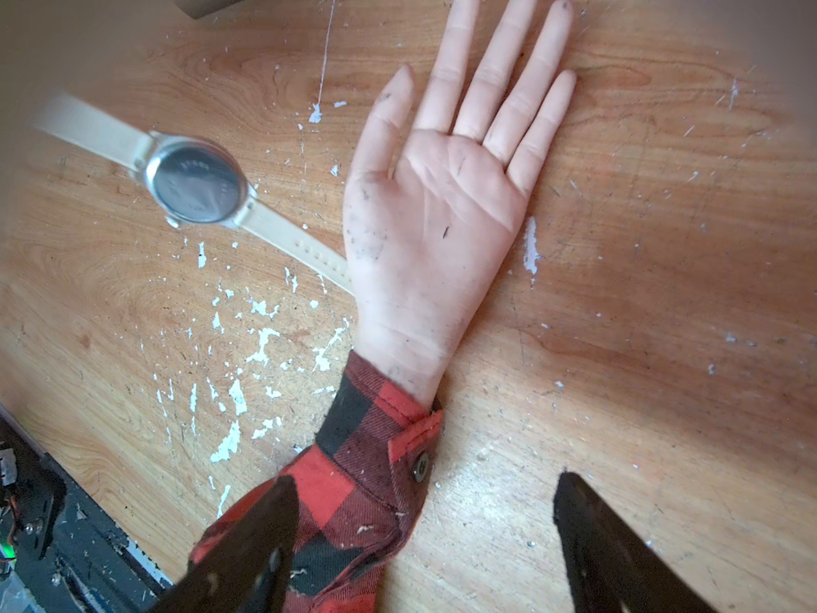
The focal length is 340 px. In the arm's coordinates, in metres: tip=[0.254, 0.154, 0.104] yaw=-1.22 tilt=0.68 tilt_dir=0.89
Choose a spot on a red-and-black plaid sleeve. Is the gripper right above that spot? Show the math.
Red-and-black plaid sleeve: at (361, 475)
Where the gripper would land: (497, 422)
Gap right in the picture ≈ -0.051 m
Gap up in the picture ≈ -0.017 m
Picture right, in the arm's axes = (cos(yaw), sin(yaw)) = (cos(-1.22), sin(-1.22)) = (0.344, -0.939)
Picture up, in the arm's axes = (-sin(yaw), cos(yaw)) = (0.939, 0.344)
Move = gap right * picture right + gap up * picture up = -0.051 * (0.344, -0.939) + (-0.017) * (0.939, 0.344) = (-0.034, 0.042) m
Goal = tip + move = (0.254, 0.154) + (-0.034, 0.042) = (0.220, 0.196) m
Distance to move = sqrt((-0.034)^2 + 0.042^2) = 0.054 m
Lined up (within 0.02 m)? 0.054 >= 0.02, so no
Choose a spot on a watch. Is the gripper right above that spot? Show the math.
Watch: at (190, 173)
Where the gripper would land: (497, 422)
Gap right in the picture ≈ -0.091 m
Gap up in the picture ≈ 0.096 m
Picture right, in the arm's axes = (cos(yaw), sin(yaw)) = (cos(-1.22), sin(-1.22)) = (0.344, -0.939)
Picture up, in the arm's axes = (-sin(yaw), cos(yaw)) = (0.939, 0.344)
Move = gap right * picture right + gap up * picture up = -0.091 * (0.344, -0.939) + 0.096 * (0.939, 0.344) = (0.059, 0.118) m
Goal = tip + move = (0.254, 0.154) + (0.059, 0.118) = (0.313, 0.272) m
Distance to move = sqrt(0.059^2 + 0.118^2) = 0.132 m
Lined up (within 0.02 m)? 0.132 >= 0.02, so no
